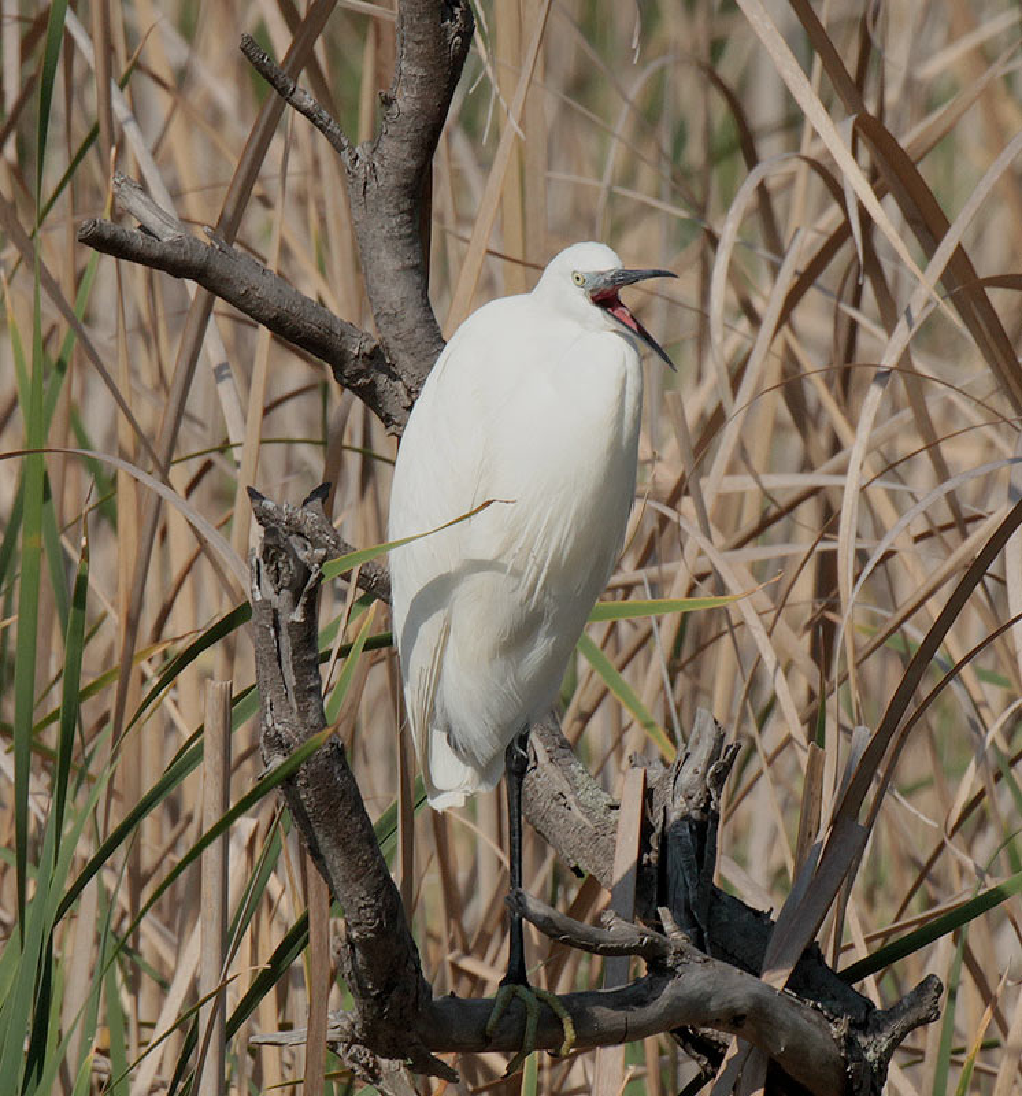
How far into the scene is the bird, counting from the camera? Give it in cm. Roughly 132 cm.
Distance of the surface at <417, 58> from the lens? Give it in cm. Roughly 123 cm.
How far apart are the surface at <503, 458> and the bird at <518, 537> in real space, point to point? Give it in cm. Roughly 5 cm.
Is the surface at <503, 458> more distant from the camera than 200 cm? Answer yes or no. No.
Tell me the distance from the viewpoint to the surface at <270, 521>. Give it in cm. Roughly 96 cm.
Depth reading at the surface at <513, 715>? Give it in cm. Roughly 135 cm.
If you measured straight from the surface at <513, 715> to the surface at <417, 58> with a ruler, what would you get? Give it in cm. Roughly 41 cm.
